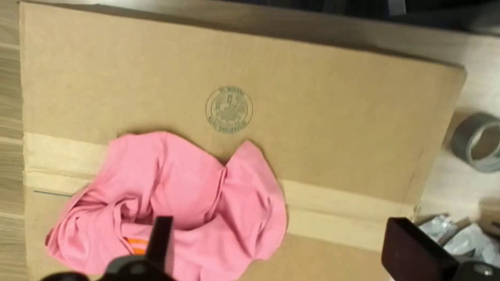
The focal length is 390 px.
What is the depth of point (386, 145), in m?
0.43
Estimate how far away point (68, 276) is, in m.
0.11
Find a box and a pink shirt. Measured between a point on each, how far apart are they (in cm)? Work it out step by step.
Box: pixel (344, 116), depth ≈ 41.9 cm
Pink shirt: pixel (191, 196), depth ≈ 44.8 cm
Offset in the image plane ≈ 18.5 cm
Depth offset = 44.8 − 41.9 = 2.9 cm
Distance = √(offset in the image plane² + depth offset²) = √(18.5² + 2.9²) = 18.7 cm
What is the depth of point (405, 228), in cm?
14.5
